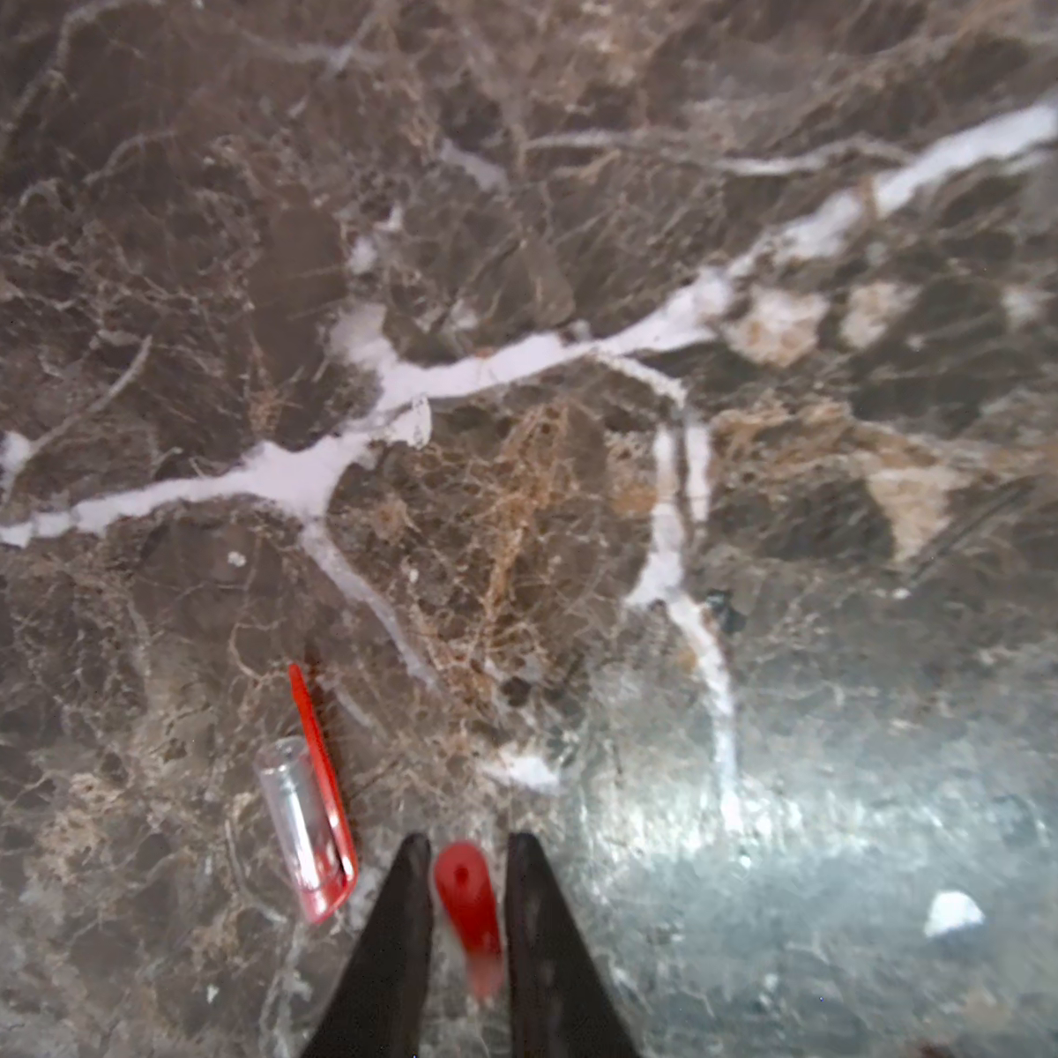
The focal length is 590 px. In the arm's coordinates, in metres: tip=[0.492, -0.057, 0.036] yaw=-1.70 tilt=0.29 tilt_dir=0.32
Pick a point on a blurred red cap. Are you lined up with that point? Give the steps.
Blurred red cap: pixel (466, 892)
Going straight down, the gripper lands at: (484, 775)
Gap right in the image ≈ -0.003 m
Gap up in the image ≈ -0.026 m
Image right, in the arm's axes = (cos(yaw), sin(yaw)) = (cos(-1.70), sin(-1.70)) = (-0.129, -0.992)
Image up, in the arm's axes = (-sin(yaw), cos(yaw)) = (0.992, -0.129)
Move = gap right * image right + gap up * image up = -0.003 * (-0.129, -0.992) + (-0.026) * (0.992, -0.129) = (-0.025, 0.006) m
Goal = tip + move = (0.492, -0.057) + (-0.025, 0.006) = (0.467, -0.051) m
Length of the move = sqrt((-0.025)^2 + 0.006^2) = 0.026 m
Lined up (within 0.02 m)? 0.026 >= 0.02, so no
